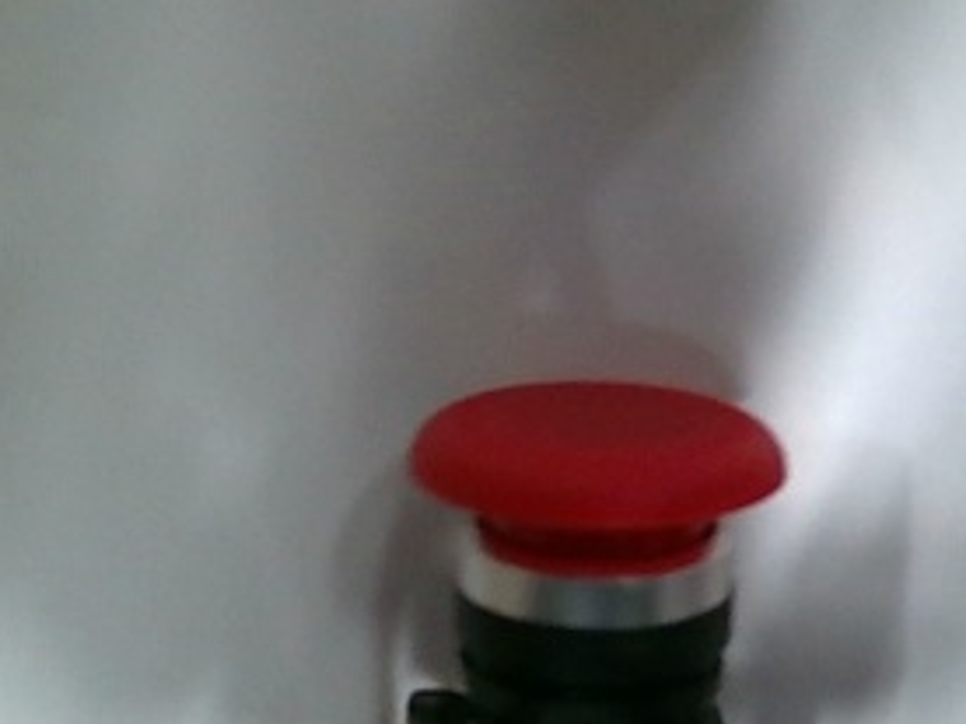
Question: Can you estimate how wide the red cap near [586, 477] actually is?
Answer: Approximately 0.036 metres

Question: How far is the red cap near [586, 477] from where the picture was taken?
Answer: Approximately 0.128 metres

